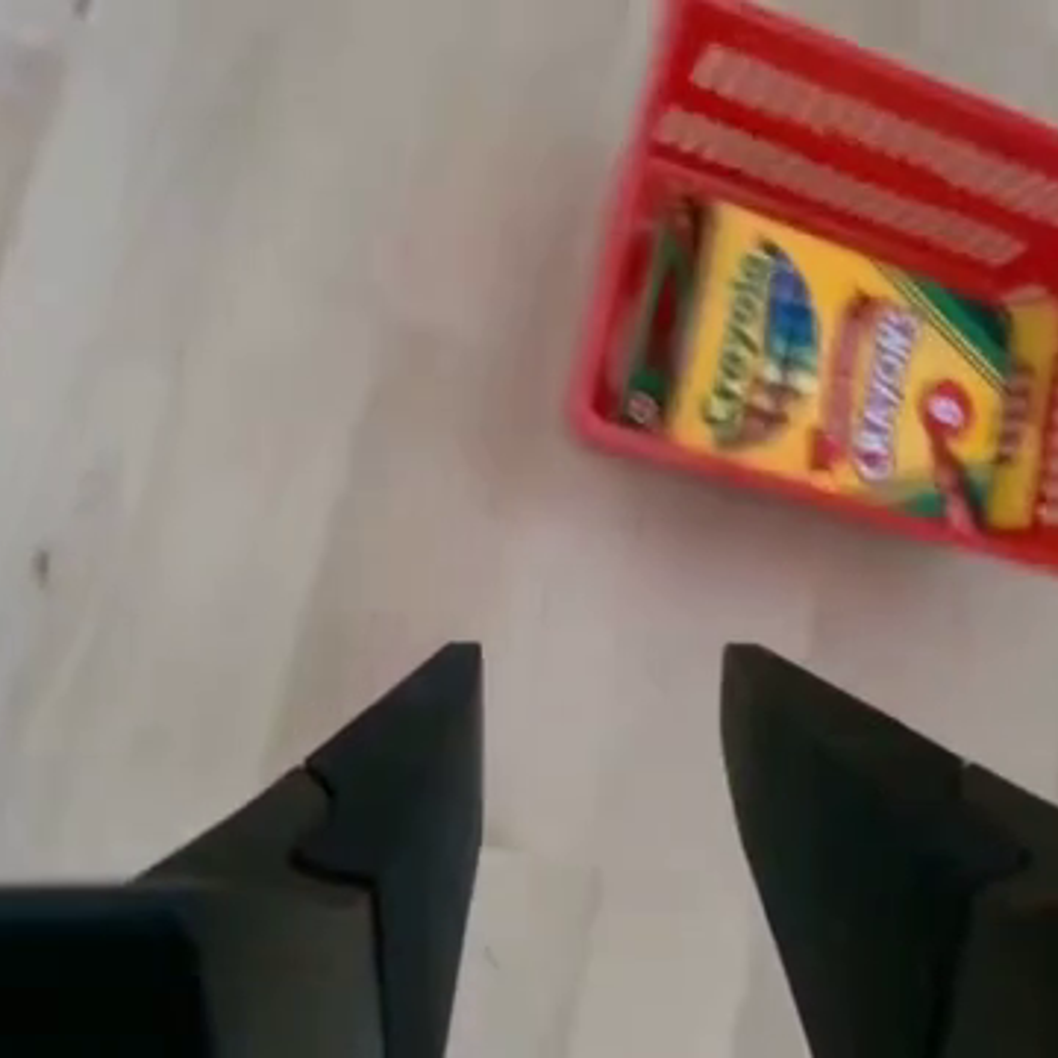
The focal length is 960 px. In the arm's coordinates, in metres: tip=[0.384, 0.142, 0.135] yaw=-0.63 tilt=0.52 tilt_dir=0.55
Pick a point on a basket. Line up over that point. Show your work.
Basket: at (794, 127)
Spot straight below the gripper: (443, 654)
Gap right in the image ≈ 0.086 m
Gap up in the image ≈ 0.138 m
Image right, in the arm's axes = (cos(yaw), sin(yaw)) = (cos(-0.63), sin(-0.63)) = (0.808, -0.589)
Image up, in the arm's axes = (-sin(yaw), cos(yaw)) = (0.589, 0.808)
Move = gap right × image right + gap up × image up = 0.086 × (0.808, -0.589) + 0.138 × (0.589, 0.808) = (0.151, 0.061) m
Goal = tip + move = (0.384, 0.142) + (0.151, 0.061) = (0.535, 0.203) m
Length of the move = √(0.151² + 0.061²) = 0.163 m
Already lined up (within 0.02 m)? 0.163 ≥ 0.02, so no
